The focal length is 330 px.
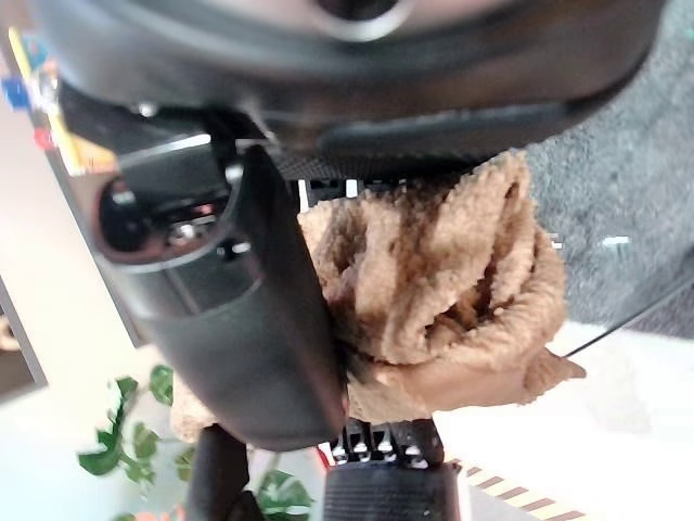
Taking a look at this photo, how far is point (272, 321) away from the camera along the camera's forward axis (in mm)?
63

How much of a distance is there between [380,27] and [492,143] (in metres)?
0.028

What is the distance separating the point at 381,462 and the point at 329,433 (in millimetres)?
117

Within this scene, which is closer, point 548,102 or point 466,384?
point 548,102

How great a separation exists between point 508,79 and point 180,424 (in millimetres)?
162

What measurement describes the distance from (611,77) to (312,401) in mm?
80

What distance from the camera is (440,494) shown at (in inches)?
6.40

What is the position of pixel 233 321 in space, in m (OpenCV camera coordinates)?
(-0.020, 0.009, 0.060)

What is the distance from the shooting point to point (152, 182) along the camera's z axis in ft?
0.176

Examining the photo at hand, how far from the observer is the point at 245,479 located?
0.152m

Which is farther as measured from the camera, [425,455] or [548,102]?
[425,455]

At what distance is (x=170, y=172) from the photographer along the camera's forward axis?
0.172ft

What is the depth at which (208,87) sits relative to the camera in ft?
0.146

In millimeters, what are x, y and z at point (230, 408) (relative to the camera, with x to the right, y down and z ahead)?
(-26, 32, 76)

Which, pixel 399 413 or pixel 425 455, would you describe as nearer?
pixel 399 413

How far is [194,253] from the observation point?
2.00 inches

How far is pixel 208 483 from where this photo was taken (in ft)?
0.464

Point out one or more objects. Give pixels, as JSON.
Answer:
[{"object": "cloth", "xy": [444, 293]}]
